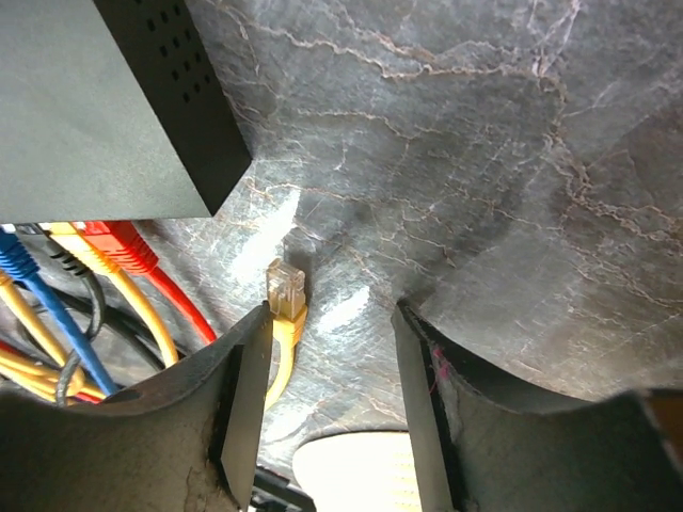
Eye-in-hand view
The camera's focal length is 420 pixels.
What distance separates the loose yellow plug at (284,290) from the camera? 14.7 centimeters
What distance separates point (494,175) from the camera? 10.3 centimeters
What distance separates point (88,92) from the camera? 8.4 centimeters
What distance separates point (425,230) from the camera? 12.0 centimeters
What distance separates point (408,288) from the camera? 14.0 centimeters
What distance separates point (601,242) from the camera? 10.9 centimeters
